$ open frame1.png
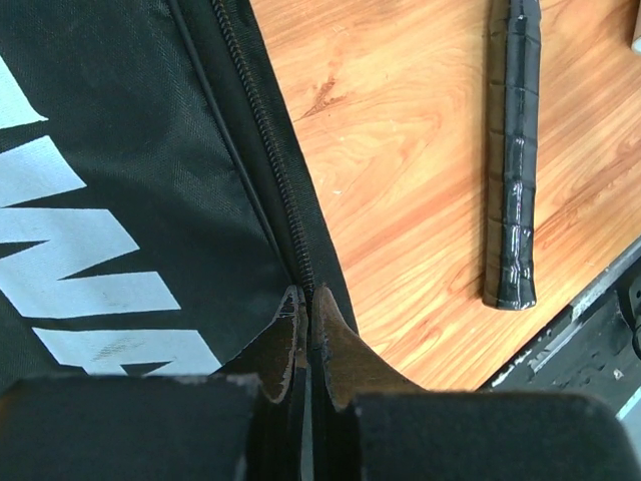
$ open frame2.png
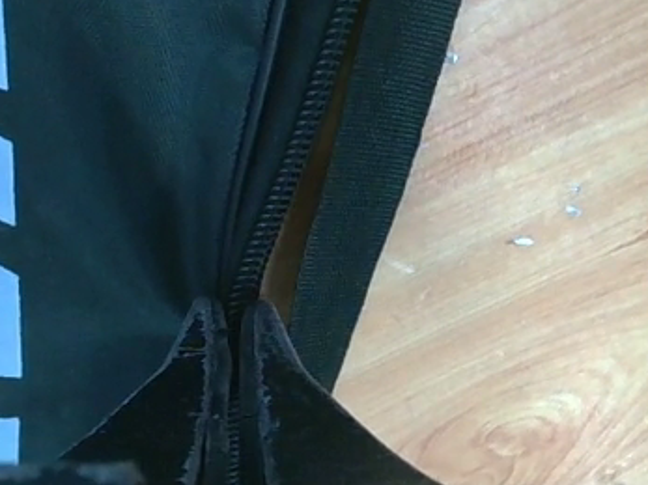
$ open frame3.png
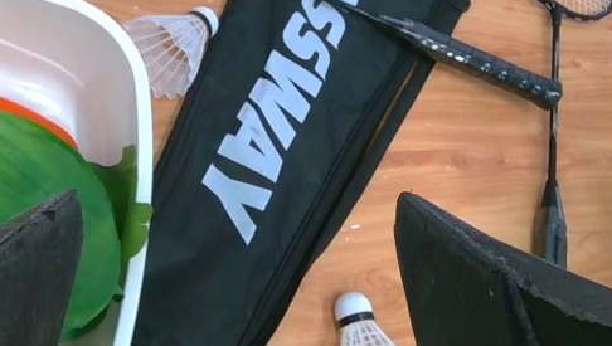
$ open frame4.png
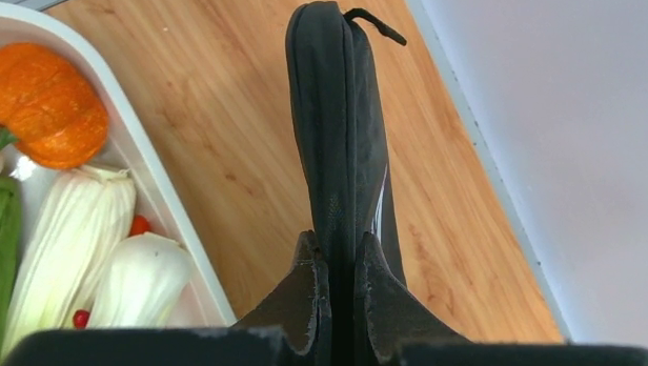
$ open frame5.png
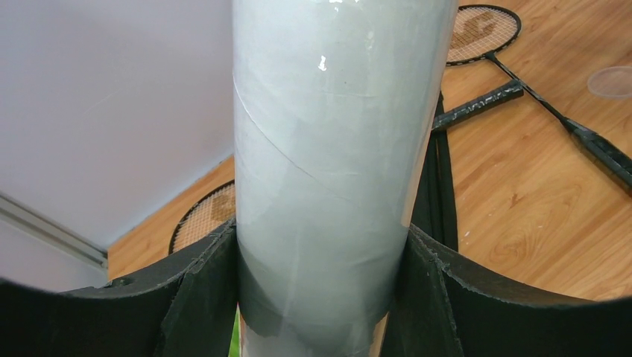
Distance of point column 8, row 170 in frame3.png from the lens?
Approximately 24.3 cm.
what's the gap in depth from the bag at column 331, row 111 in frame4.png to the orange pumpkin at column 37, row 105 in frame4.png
14.0 cm behind.
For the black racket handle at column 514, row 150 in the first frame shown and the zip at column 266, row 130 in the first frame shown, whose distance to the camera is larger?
The black racket handle is further away.
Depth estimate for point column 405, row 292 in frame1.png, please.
23.7 cm from the camera.
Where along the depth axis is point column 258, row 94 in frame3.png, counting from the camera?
It's roughly 41.6 cm from the lens.
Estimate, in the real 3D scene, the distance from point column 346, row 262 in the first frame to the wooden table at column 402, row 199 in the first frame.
4.5 cm
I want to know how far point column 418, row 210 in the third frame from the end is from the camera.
That's 13.6 cm.
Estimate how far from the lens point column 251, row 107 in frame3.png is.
I'd say 41.1 cm.
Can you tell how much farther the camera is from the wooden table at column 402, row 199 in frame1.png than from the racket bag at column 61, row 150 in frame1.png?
7.4 cm.
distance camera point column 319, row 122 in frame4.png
13.0 cm or so.
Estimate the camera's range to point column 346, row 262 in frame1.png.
Point column 346, row 262 in frame1.png sits about 21.7 cm away.
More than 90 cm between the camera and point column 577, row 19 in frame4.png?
no
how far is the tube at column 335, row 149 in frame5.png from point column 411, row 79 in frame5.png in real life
They're about 2.5 cm apart.
